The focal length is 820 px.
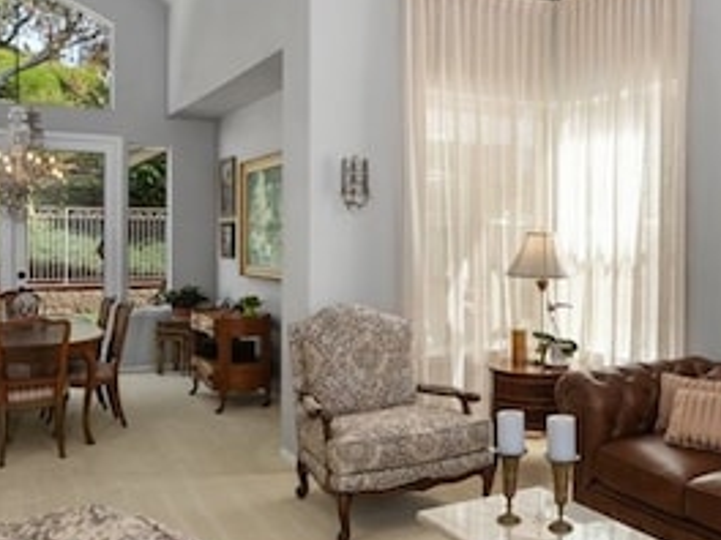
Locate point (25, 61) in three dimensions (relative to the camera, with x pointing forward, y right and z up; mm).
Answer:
(8625, -3211, 2067)

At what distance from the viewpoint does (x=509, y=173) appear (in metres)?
5.41

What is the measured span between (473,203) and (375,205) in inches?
26.2

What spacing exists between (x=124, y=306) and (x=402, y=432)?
3064 mm

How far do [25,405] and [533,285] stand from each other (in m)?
3.40

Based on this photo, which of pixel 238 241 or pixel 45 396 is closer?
pixel 45 396

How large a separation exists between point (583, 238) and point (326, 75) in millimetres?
1928

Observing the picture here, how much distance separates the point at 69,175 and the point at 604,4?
5749 mm

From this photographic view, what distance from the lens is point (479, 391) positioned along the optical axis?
17.7ft

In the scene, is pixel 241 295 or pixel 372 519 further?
pixel 241 295

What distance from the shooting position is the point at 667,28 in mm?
4506

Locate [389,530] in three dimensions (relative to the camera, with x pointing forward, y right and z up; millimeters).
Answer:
(4049, 160, -1262)

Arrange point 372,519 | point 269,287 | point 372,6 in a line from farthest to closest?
point 269,287 > point 372,6 > point 372,519

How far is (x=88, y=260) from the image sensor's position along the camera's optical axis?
889cm

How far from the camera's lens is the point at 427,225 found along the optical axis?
518 cm

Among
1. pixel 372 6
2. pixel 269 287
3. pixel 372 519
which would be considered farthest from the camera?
pixel 269 287

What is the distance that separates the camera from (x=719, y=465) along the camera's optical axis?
3.31 meters

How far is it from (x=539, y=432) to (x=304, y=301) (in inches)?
64.5

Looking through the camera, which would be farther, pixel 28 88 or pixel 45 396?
pixel 28 88

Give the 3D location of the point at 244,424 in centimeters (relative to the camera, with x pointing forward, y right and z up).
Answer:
(643, -83, -115)

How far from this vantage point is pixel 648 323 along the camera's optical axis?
4.64 metres

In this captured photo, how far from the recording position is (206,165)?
9169mm

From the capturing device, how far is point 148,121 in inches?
353
